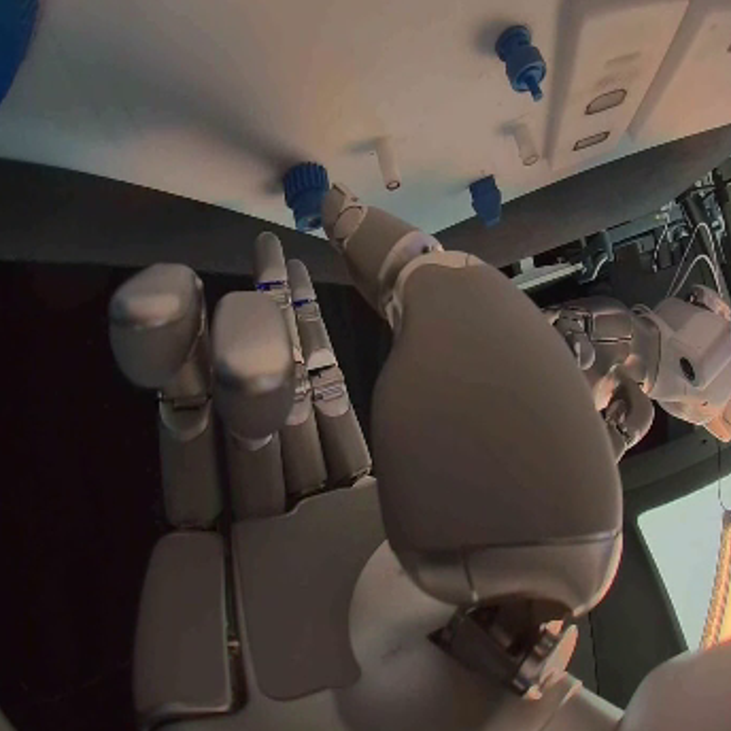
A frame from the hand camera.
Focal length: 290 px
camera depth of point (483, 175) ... 6.3 in.
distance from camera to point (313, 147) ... 4.1 in.
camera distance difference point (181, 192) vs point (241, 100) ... 1.2 in.
